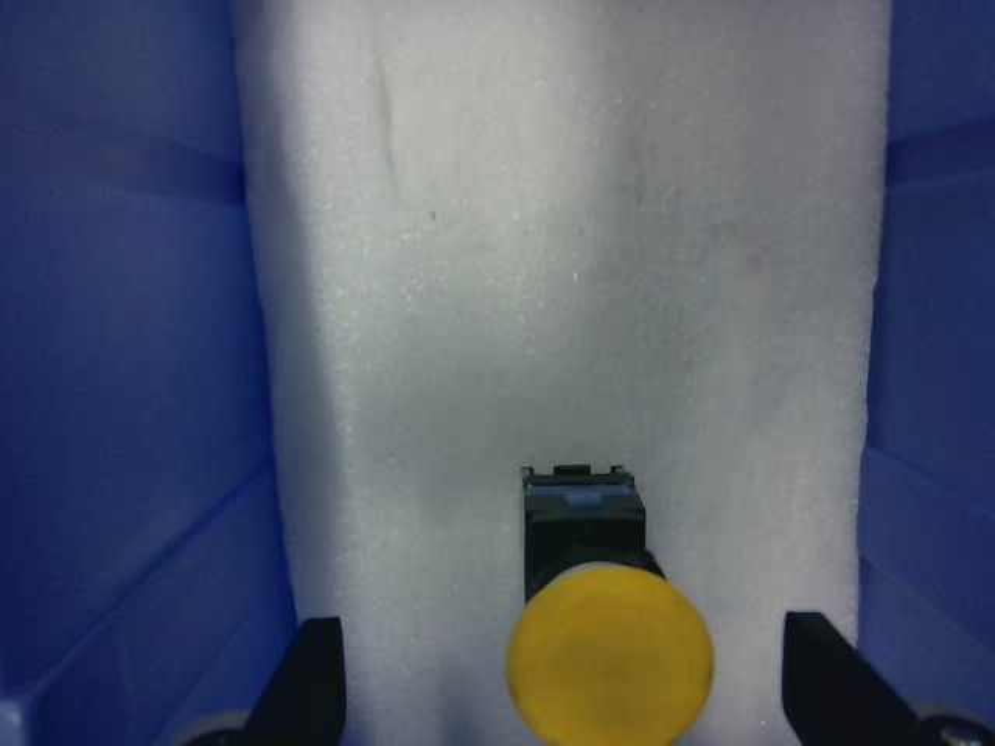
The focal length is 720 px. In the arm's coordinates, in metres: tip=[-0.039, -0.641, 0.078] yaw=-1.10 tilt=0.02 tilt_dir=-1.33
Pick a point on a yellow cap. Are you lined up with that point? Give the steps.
Yellow cap: pixel (610, 651)
Going straight down, the gripper lands at: (557, 634)
Gap right in the picture ≈ 0.007 m
Gap up in the picture ≈ 0.010 m (measured in the arm's xy plane; from this camera angle, the point appears below the landing spot)
Picture right, in the arm's axes = (cos(yaw), sin(yaw)) = (cos(-1.10), sin(-1.10)) = (0.454, -0.891)
Picture up, in the arm's axes = (-sin(yaw), cos(yaw)) = (0.891, 0.454)
Move = gap right × picture right + gap up × picture up = 0.007 × (0.454, -0.891) + 0.010 × (0.891, 0.454) = (0.012, -0.002) m
Goal = tip + move = (-0.039, -0.641) + (0.012, -0.002) = (-0.027, -0.643) m
Distance to move = √(0.012² + (-0.002)²) = 0.012 m
Lined up (within 0.02 m)? 0.012 < 0.02, so yes
